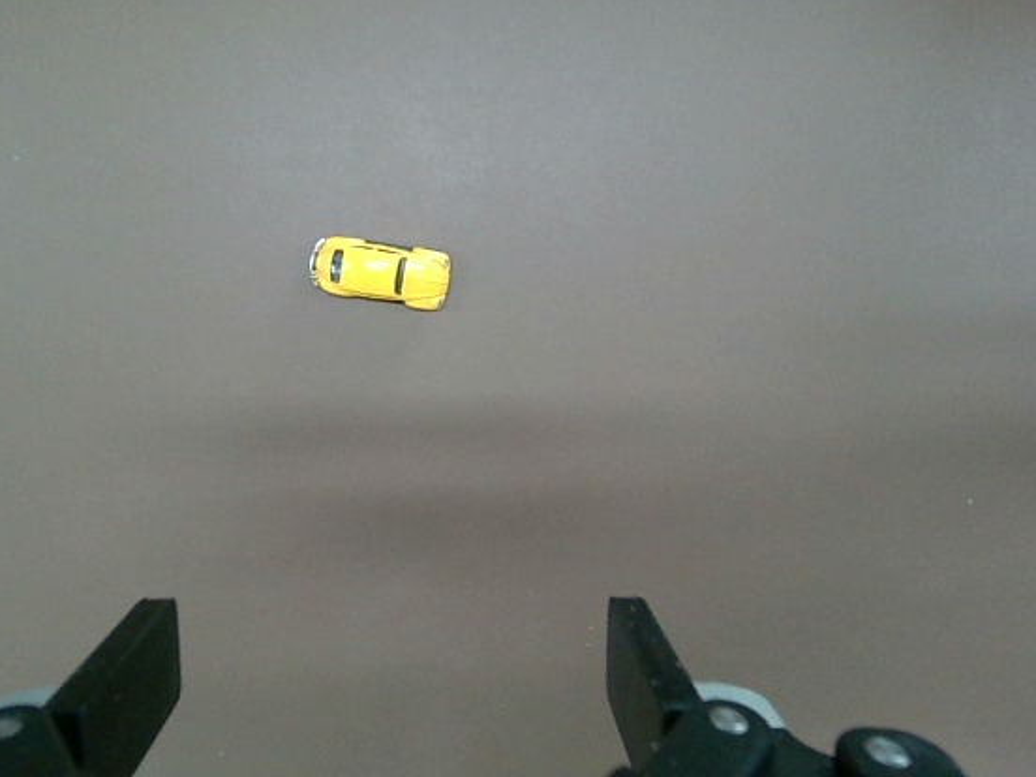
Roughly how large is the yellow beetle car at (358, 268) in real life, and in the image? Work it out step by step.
Real size: about 11.1 cm
Edges: (309, 260), (448, 283)
Apparent size = sqrt((448 - 309)^2 + (283 - 260)^2) = 141 px
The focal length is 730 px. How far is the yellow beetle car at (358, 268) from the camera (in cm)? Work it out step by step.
Distance from the camera = focal length * real size / apparent size = 730 * 11.1 / 141 = 57.5 cm
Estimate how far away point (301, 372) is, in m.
0.600
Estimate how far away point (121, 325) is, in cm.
59.5
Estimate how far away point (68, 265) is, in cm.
58.9
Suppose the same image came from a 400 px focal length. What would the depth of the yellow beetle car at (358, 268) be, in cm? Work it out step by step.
Distance from the camera = focal length * real size / apparent size = 400 * 11.1 / 141 = 31.5 cm
